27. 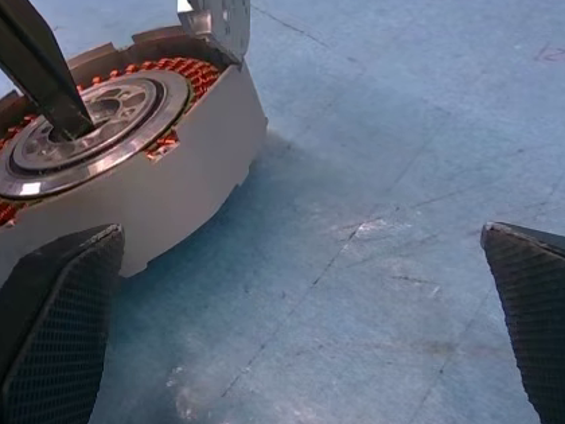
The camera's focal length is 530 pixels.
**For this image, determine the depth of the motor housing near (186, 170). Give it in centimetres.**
The depth is 12.9 cm.

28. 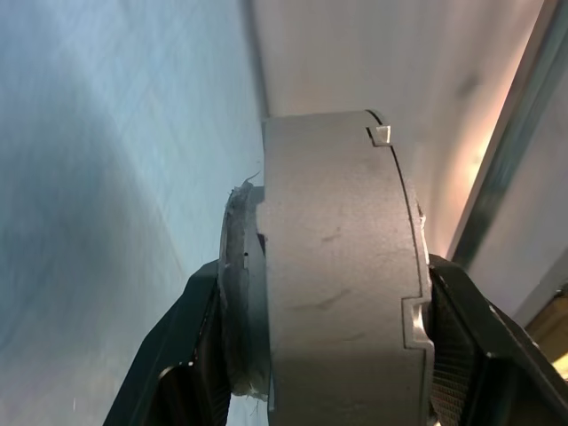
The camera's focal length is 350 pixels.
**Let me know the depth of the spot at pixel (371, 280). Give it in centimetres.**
Looks like 6.7 cm.

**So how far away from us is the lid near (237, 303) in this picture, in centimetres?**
7.5 cm, roughly.

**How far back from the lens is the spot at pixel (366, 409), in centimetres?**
Its depth is about 6.6 cm.

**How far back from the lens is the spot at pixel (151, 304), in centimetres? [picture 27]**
The camera is 15.0 cm from the spot at pixel (151, 304).

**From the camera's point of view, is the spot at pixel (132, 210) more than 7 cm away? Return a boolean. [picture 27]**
true

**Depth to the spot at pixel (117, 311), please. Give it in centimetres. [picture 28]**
The spot at pixel (117, 311) sits about 15.8 cm away.

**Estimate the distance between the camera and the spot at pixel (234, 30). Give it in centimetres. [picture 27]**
Roughly 13.7 cm from the viewpoint.

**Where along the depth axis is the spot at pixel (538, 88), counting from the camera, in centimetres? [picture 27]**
Its depth is about 18.5 cm.

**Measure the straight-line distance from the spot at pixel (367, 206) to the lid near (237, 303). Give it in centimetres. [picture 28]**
Approximately 3.4 cm.

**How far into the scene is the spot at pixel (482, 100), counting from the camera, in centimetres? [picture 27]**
I'd estimate 18.5 cm.

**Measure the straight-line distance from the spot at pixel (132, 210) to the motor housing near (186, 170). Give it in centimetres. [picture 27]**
About 1.6 cm.

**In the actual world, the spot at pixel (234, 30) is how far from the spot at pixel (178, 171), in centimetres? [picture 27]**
Straight line: 4.2 cm.

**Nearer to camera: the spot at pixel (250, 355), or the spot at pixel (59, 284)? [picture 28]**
The closer one is the spot at pixel (250, 355).

